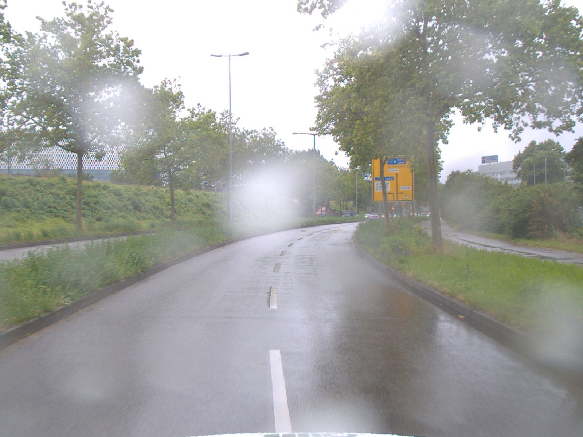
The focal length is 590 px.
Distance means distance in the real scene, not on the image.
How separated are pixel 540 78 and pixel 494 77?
199 cm

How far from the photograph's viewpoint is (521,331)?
7.39 m

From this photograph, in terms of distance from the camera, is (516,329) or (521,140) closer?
(516,329)

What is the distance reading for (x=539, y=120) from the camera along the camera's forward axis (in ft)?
60.5

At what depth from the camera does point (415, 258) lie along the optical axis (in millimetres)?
16601

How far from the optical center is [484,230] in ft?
123

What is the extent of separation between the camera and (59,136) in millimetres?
34515

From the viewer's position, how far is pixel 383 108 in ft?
73.7

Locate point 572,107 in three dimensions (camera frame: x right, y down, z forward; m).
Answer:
(8.47, -3.19, 17.90)

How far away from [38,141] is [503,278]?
27.9 m

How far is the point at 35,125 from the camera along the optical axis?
34.3 m

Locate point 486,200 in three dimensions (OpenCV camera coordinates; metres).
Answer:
(13.70, -1.23, 41.49)

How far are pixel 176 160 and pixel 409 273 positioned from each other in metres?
35.4

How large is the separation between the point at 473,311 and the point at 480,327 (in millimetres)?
715

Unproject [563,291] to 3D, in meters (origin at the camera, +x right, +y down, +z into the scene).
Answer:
(4.06, 1.04, 8.86)

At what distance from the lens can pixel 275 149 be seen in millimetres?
79664

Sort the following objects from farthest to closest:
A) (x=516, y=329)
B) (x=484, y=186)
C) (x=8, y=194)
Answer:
(x=8, y=194), (x=484, y=186), (x=516, y=329)

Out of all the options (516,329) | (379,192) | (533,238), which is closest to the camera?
(516,329)

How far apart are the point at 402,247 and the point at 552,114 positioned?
6.02m

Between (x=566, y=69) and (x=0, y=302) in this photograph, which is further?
(x=566, y=69)

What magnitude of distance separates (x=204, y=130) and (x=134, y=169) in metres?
7.63

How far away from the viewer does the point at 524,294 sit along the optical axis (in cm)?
901
